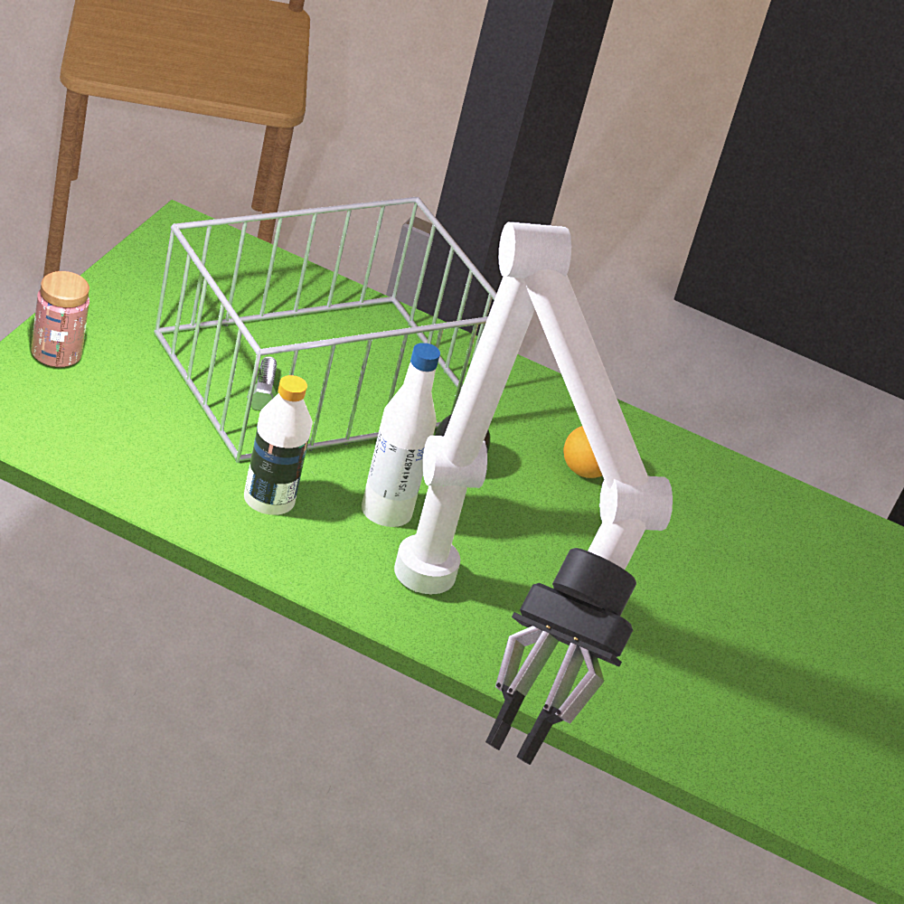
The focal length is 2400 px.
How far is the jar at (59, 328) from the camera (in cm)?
285.5
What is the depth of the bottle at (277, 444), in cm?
263.1
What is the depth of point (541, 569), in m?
2.748
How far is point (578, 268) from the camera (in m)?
4.948
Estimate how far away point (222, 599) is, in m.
3.952
